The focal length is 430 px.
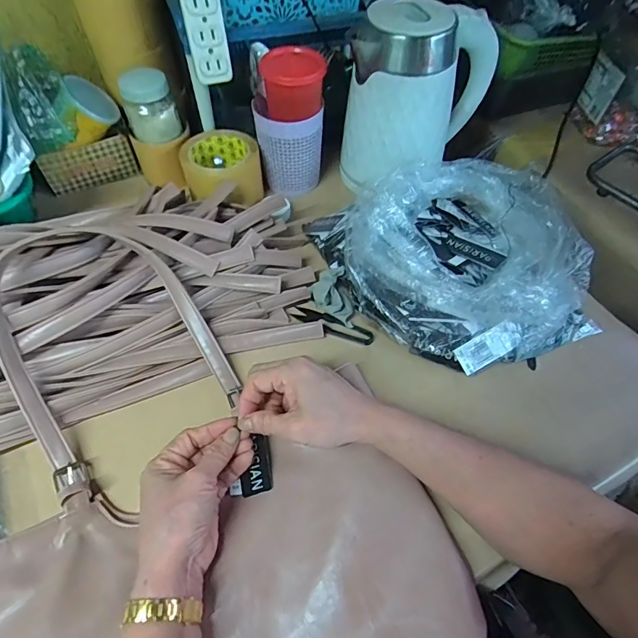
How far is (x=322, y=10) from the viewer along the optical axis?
1.835 feet

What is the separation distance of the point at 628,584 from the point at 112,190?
0.73 metres

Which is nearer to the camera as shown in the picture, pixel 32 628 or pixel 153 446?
pixel 32 628

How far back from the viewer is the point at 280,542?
352 millimetres

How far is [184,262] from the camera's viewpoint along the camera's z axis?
1.551 ft

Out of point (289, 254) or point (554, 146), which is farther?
point (554, 146)

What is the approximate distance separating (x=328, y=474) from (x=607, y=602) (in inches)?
8.89

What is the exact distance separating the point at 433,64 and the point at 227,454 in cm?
48.9

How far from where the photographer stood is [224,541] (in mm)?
352

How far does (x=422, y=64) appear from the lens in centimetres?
50.6

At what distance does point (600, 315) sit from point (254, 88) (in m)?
0.51

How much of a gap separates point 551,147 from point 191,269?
2.070 ft

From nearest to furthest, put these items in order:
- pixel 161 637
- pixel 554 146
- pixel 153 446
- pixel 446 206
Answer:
pixel 161 637 < pixel 153 446 < pixel 446 206 < pixel 554 146

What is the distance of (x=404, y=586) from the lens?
1.081ft

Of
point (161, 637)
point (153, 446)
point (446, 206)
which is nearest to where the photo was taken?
point (161, 637)

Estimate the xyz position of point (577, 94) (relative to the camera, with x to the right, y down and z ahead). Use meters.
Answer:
(0.449, -0.390, 0.734)

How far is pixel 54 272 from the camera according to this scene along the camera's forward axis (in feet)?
1.50

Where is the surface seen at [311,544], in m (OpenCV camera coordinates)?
(-0.006, 0.187, 0.350)

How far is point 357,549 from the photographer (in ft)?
1.14

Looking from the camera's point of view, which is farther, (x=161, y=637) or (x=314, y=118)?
(x=314, y=118)

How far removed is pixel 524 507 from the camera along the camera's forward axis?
1.079ft

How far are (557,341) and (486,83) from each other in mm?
366

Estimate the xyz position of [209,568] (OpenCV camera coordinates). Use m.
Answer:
(-0.086, 0.197, 0.336)
